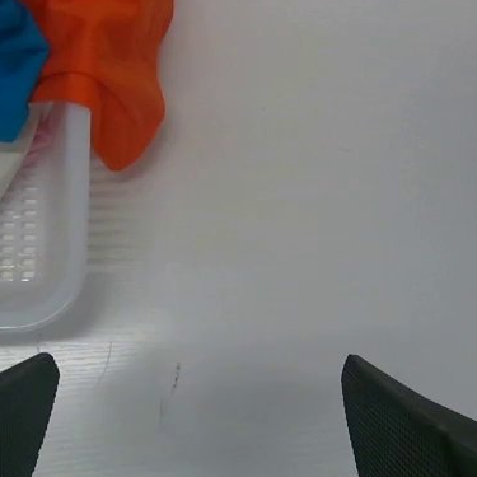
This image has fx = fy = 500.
<question>Right or left? Which way must the orange t-shirt at column 104, row 40 be moved for it to appear horizontally centred in the photo?</question>
<answer>right</answer>
<question>Is the white plastic basket at column 5, row 276 close enough for the gripper's fingertips, given they can travel 10 cm at most? Reply YES or NO.</question>
<answer>NO</answer>
<question>Against the white plastic basket at column 5, row 276, is the orange t-shirt at column 104, row 40 down or up in the picture?</question>
<answer>up</answer>
